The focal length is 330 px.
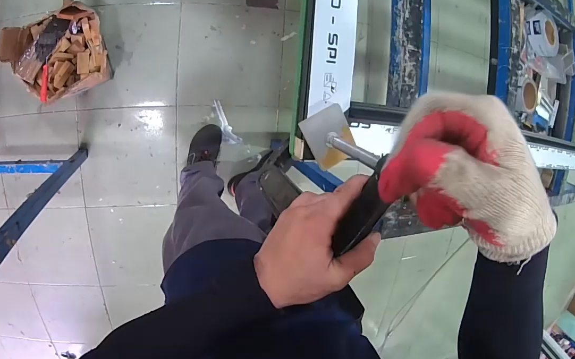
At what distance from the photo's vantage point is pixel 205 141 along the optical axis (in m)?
1.23

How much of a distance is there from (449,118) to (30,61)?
1.13 meters

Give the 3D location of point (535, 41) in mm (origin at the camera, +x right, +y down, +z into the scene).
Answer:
(704, -391, 660)

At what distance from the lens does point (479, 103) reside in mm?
154

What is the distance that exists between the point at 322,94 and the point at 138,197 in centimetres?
104.8

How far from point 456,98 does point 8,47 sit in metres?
1.12

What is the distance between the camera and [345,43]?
16.41 inches

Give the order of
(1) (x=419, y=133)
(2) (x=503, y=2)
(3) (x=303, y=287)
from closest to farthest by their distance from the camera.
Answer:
(1) (x=419, y=133), (3) (x=303, y=287), (2) (x=503, y=2)

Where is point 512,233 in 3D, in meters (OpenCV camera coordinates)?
(0.133, 0.031, 0.158)

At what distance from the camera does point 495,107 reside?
0.15 meters

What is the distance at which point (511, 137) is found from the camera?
0.498 ft

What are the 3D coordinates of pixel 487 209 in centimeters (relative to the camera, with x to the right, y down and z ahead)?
(10.4, 1.5, 14.7)

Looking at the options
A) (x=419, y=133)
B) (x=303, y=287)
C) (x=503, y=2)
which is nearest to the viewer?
(x=419, y=133)

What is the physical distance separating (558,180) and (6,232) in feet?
5.11

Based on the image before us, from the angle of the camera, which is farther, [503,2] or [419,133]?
[503,2]

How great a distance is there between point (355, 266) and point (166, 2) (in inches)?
46.50

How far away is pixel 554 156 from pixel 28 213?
1.36 meters

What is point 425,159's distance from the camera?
136 millimetres

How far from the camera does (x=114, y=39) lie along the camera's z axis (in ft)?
3.35

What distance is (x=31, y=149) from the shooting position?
100.0 cm

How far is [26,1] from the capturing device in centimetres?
82.7

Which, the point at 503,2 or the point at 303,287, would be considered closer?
the point at 303,287
